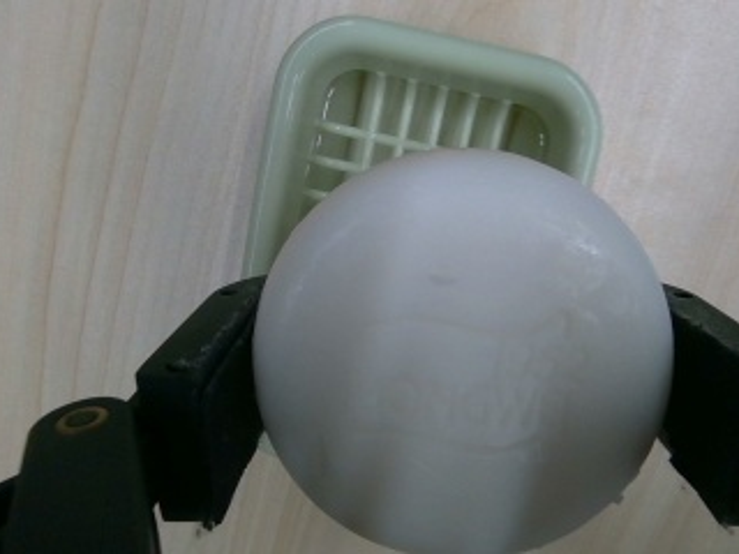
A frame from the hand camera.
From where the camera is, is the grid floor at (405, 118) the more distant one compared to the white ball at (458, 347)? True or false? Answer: True.
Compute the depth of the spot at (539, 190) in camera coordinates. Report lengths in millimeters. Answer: 70 mm.
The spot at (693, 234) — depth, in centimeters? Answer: 15.4 cm.
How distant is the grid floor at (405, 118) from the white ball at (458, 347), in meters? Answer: 0.092 m.
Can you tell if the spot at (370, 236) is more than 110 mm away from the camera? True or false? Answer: False.
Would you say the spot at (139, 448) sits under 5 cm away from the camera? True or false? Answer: False.
